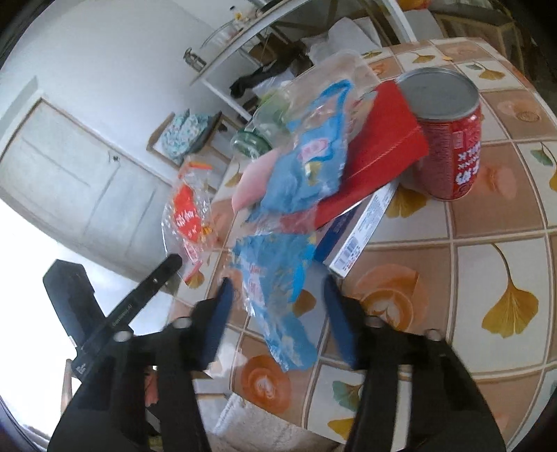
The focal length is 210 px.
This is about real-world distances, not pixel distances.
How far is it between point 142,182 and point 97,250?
67.0 cm

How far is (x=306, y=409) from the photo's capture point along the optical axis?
0.432 feet

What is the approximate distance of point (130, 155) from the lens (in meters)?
1.371

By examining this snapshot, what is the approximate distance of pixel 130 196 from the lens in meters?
1.425

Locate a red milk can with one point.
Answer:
(449, 136)

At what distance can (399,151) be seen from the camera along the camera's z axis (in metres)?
0.077

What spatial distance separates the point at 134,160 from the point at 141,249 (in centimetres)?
73.6

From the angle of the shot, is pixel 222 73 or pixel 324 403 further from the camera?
pixel 222 73

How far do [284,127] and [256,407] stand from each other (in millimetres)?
313

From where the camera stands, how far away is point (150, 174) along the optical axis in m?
1.544

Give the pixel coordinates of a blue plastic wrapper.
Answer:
(275,278)

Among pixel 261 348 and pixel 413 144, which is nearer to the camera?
pixel 413 144

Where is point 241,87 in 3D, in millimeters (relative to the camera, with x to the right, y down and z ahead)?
(-222, -920, 1149)

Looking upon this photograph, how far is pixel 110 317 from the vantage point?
0.425 ft

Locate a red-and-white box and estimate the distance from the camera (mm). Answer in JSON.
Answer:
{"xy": [383, 145], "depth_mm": 87}

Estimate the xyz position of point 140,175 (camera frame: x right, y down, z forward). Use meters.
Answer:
(-1.121, -0.450, 1.484)

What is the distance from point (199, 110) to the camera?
153.3 centimetres

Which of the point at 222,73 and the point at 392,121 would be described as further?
the point at 222,73

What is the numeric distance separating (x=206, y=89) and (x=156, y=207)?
1.151 meters

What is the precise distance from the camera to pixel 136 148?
1363 millimetres
